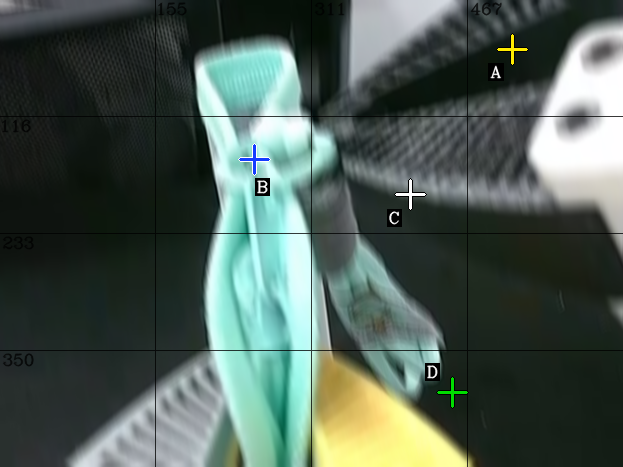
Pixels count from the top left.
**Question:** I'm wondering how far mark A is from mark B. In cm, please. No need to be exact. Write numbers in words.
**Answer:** six centimetres

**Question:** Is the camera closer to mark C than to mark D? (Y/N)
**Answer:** Y

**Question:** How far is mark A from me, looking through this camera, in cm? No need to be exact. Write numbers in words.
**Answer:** thirteen centimetres

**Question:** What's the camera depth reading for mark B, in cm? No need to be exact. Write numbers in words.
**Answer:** twelve centimetres

